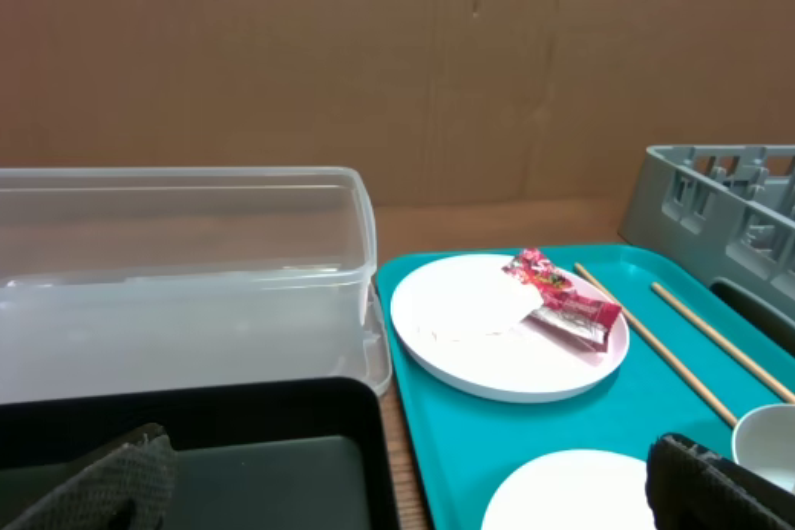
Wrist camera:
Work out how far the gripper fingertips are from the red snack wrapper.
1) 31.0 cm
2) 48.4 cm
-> 1
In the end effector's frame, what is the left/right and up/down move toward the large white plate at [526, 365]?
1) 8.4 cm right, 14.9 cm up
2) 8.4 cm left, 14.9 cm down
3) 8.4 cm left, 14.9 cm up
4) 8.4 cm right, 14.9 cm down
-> 4
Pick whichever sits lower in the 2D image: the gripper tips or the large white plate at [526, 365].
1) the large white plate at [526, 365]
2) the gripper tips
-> 2
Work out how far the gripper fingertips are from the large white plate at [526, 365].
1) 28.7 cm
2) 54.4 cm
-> 1
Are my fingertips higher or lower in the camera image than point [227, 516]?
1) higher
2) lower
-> 1
